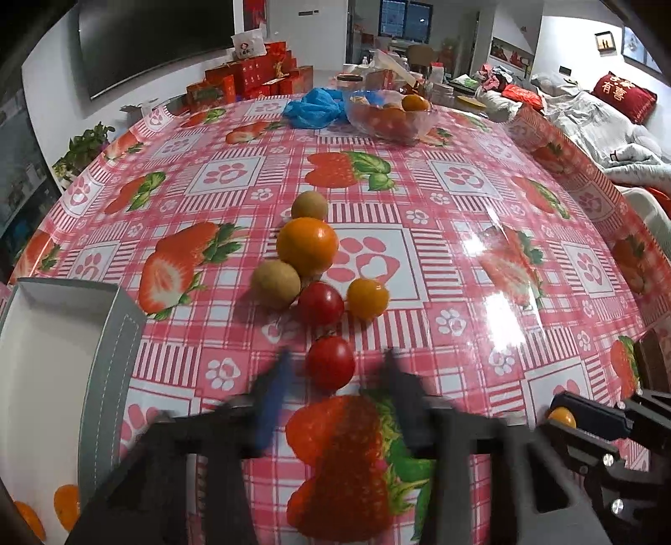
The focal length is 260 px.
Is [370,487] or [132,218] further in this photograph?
[132,218]

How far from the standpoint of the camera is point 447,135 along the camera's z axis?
1.057ft

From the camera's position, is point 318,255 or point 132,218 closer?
point 318,255

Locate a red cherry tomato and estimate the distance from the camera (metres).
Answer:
(329, 362), 0.111 metres

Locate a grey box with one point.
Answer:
(113, 335)

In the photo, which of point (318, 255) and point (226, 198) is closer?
point (318, 255)

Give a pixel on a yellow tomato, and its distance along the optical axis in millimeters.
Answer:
[368, 299], 131 millimeters

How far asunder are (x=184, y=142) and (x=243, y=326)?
0.347 meters

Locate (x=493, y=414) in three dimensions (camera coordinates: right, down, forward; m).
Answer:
(0.085, 0.070, 0.110)

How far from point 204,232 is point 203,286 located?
5.4 centimetres

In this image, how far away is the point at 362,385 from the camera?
0.122 m

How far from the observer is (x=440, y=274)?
16.4 cm

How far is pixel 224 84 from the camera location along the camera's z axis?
125.7cm

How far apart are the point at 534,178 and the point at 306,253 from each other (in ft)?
1.198

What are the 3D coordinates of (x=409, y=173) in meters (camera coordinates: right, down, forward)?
(0.074, -0.116, 0.239)

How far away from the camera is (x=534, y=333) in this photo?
5.39 inches

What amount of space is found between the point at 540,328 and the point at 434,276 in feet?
0.296

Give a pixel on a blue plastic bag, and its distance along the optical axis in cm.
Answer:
[312,107], 29.5 cm

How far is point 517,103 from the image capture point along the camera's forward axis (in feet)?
4.352

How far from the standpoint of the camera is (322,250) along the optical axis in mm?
141

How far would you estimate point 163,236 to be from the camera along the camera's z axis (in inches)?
7.09
